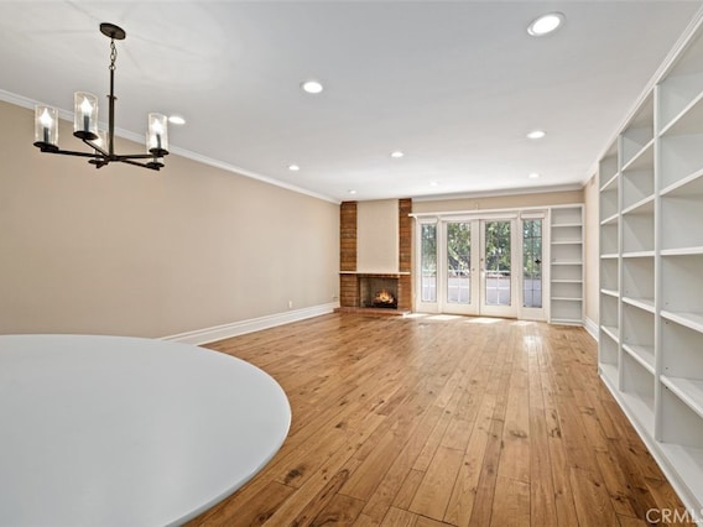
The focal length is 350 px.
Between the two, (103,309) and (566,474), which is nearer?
(566,474)

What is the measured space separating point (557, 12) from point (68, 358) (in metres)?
2.66

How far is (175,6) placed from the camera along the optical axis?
191 centimetres

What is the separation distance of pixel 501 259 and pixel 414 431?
5091mm

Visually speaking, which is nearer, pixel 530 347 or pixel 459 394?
pixel 459 394

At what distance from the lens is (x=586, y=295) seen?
18.1 feet

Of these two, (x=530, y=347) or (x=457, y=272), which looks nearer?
(x=530, y=347)

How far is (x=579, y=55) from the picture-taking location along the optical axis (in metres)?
2.21

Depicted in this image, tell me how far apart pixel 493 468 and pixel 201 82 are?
127 inches

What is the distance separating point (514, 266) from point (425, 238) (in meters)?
1.83

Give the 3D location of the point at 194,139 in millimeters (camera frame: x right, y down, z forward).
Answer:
(-1726, -1382, 3958)

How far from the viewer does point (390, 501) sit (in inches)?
62.7

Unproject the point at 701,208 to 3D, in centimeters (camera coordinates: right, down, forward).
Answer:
(196, -31, 185)

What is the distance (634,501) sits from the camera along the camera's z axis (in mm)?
1533

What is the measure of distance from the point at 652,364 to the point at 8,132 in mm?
5115

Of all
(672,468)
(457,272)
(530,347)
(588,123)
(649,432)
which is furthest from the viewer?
(457,272)

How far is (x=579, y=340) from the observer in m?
4.64

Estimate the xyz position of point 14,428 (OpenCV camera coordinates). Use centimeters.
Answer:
(-53, 26, 58)

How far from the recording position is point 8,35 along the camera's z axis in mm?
2232

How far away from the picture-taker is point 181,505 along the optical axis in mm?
370

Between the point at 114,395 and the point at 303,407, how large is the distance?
2.04 metres

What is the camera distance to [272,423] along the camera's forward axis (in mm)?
585

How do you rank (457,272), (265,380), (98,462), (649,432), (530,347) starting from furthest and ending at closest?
(457,272) → (530,347) → (649,432) → (265,380) → (98,462)
